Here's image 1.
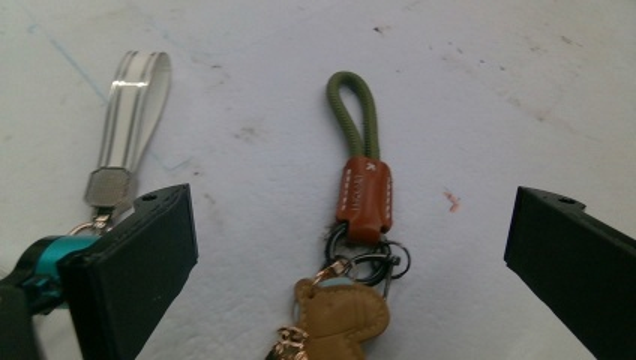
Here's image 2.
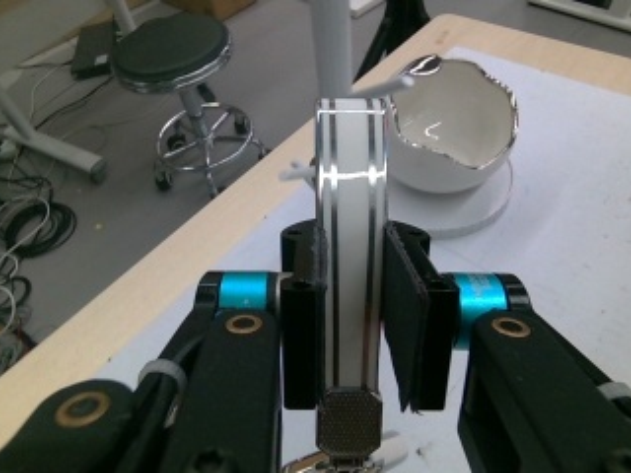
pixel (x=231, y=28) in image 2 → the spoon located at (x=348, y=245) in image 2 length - 2231 millimeters
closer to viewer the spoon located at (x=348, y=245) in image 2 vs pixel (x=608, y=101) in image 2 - the spoon located at (x=348, y=245) in image 2
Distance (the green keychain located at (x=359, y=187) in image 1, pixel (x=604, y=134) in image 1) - 165 millimeters
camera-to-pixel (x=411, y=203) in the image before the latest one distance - 155 millimeters
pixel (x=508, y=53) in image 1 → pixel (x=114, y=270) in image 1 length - 264 millimeters
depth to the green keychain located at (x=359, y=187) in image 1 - 142 millimeters
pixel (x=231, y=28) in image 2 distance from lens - 2049 millimeters
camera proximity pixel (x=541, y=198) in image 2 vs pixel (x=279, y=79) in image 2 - pixel (x=541, y=198) in image 2
